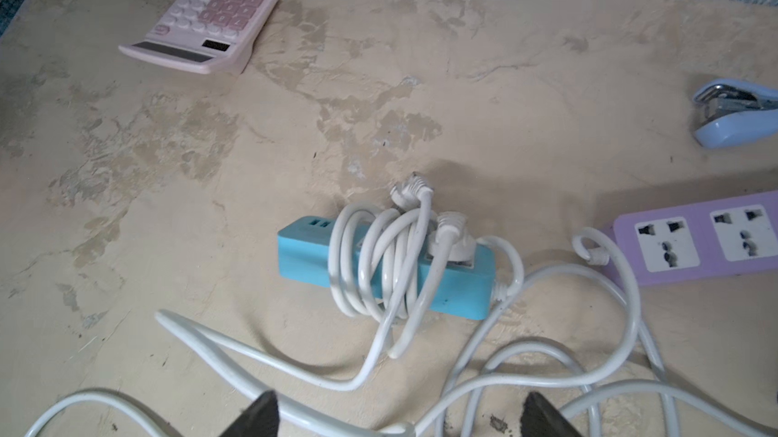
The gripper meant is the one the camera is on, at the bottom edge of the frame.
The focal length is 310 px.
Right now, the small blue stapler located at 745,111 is 33.0 centimetres from the gripper tips.
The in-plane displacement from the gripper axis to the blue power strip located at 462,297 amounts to 3.9 centimetres right and 3.5 centimetres down.
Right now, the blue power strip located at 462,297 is 11.8 centimetres from the gripper tips.
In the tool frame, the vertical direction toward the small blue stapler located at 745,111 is up.
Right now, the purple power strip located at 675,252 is 23.2 centimetres from the gripper tips.
